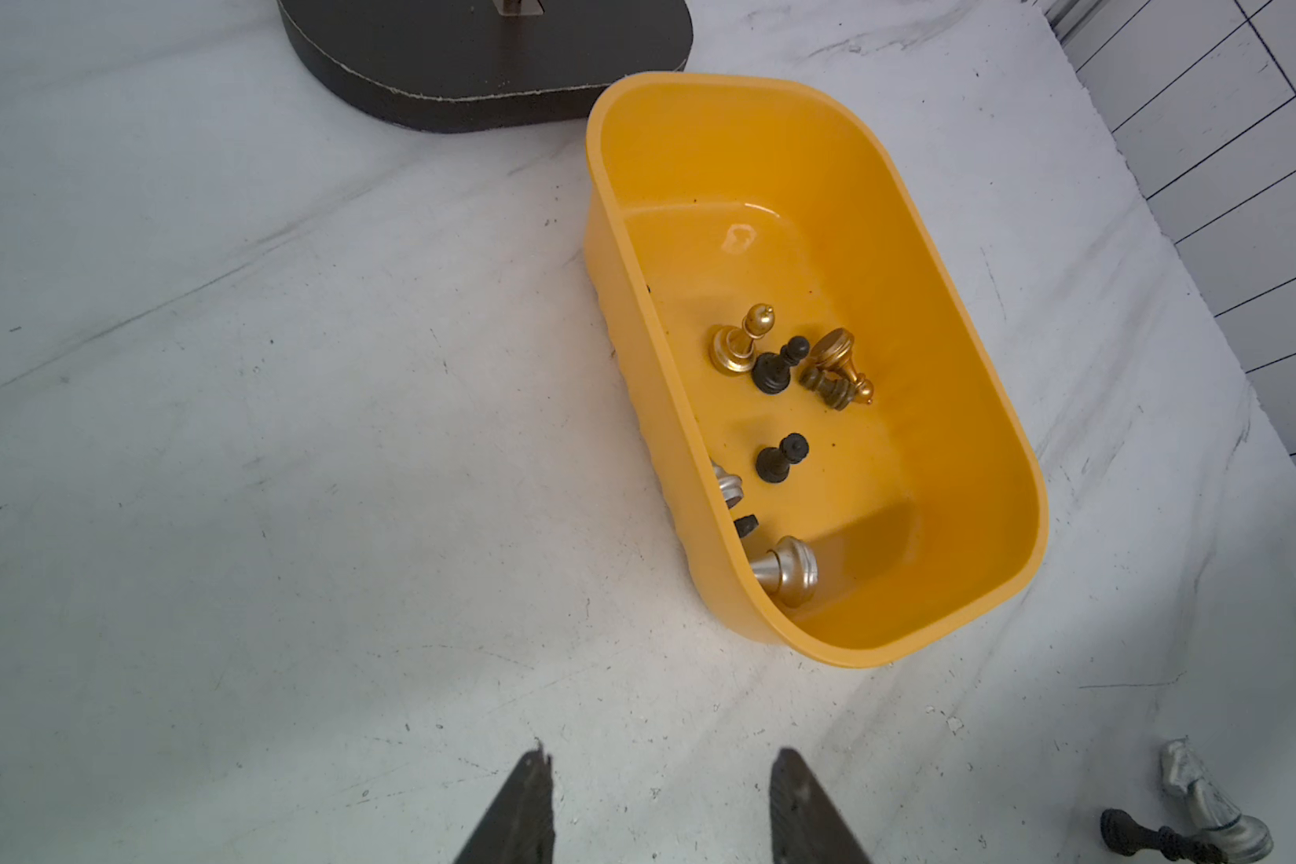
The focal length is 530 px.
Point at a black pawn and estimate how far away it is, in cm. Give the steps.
Location: (773, 463)
Edge pixels: (761, 477), (801, 435)
Span in pixels = sqrt((801 - 761)**2 + (477 - 435)**2) = 58 px
Actual span ~ 2.8 cm
Depth = focal length * actual span / span in pixels = 530 * 2.8 / 58 = 25.6 cm
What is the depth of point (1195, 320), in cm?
46.1
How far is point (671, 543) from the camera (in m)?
0.235
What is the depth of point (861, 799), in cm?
23.1
